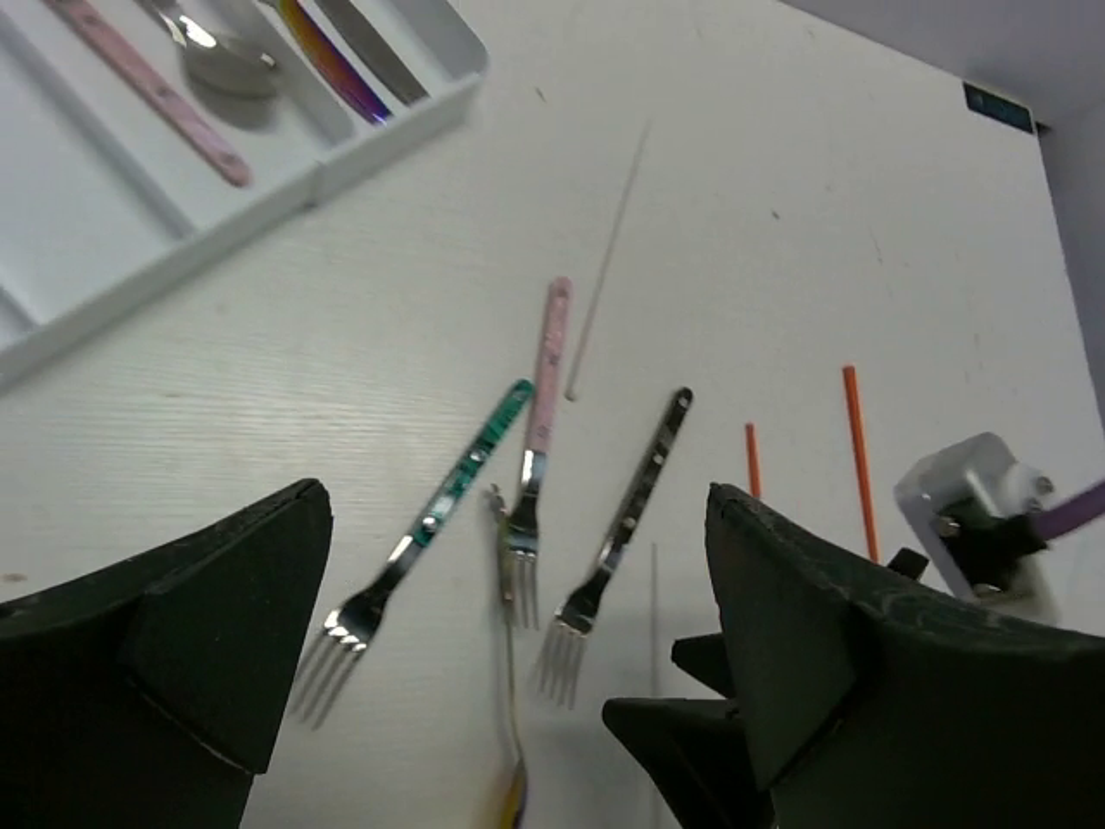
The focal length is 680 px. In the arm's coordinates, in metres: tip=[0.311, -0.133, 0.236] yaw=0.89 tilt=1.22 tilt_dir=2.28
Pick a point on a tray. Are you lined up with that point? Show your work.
Tray: pixel (113, 208)
Spot straight below the gripper: (345, 568)
Gap right in the picture ~ -0.129 m
Gap up in the picture ~ 0.171 m
Picture right, in the arm's axes = (cos(yaw), sin(yaw)) = (cos(0.89), sin(0.89)) = (0.629, 0.777)
Picture up, in the arm's axes = (-sin(yaw), cos(yaw)) = (-0.777, 0.629)
Move = gap right * picture right + gap up * picture up = -0.129 * (0.629, 0.777) + 0.171 * (-0.777, 0.629) = (-0.214, 0.007) m
Target = tip + move = (0.311, -0.133) + (-0.214, 0.007) = (0.097, -0.126) m
Length of the move = sqrt((-0.214)**2 + 0.007**2) = 0.214 m
Lined up (within 0.02 m)? 0.214 >= 0.02, so no
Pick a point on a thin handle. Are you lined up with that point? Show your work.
Thin handle: pixel (555, 329)
Spot straight below the gripper: (345, 568)
Gap right in the picture ~ 0.115 m
Gap up in the picture ~ 0.149 m
Picture right, in the arm's axes = (cos(yaw), sin(yaw)) = (cos(0.89), sin(0.89)) = (0.629, 0.777)
Picture up, in the arm's axes = (-sin(yaw), cos(yaw)) = (-0.777, 0.629)
Move = gap right * picture right + gap up * picture up = 0.115 * (0.629, 0.777) + 0.149 * (-0.777, 0.629) = (-0.043, 0.183) m
Target = tip + move = (0.311, -0.133) + (-0.043, 0.183) = (0.268, 0.050) m
Length of the move = sqrt((-0.043)**2 + 0.183**2) = 0.188 m
Lined up (within 0.02 m)? 0.188 >= 0.02, so no
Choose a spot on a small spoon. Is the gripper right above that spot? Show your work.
Small spoon: pixel (228, 64)
Spot straight below the gripper: (345, 568)
Gap right in the picture ~ -0.087 m
Gap up in the picture ~ 0.257 m
Picture right, in the arm's axes = (cos(yaw), sin(yaw)) = (cos(0.89), sin(0.89)) = (0.629, 0.777)
Picture up, in the arm's axes = (-sin(yaw), cos(yaw)) = (-0.777, 0.629)
Move = gap right * picture right + gap up * picture up = -0.087 * (0.629, 0.777) + 0.257 * (-0.777, 0.629) = (-0.254, 0.094) m
Target = tip + move = (0.311, -0.133) + (-0.254, 0.094) = (0.057, -0.039) m
Length of the move = sqrt((-0.254)**2 + 0.094**2) = 0.271 m
Lined up (within 0.02 m)? 0.271 >= 0.02, so no
